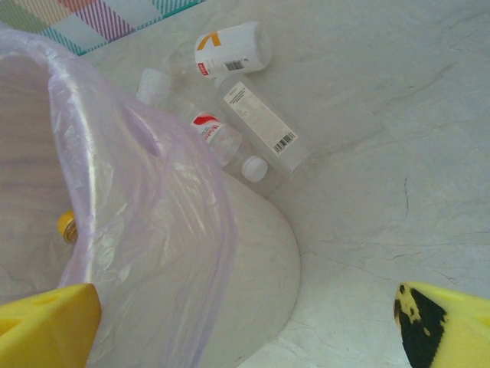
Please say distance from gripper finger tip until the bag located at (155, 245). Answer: 43 mm
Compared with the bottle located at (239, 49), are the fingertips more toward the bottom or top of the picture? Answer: bottom
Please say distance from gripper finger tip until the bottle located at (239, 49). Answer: 386 mm
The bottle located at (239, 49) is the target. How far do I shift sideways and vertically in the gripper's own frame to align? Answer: left: 6 mm, then up: 58 mm
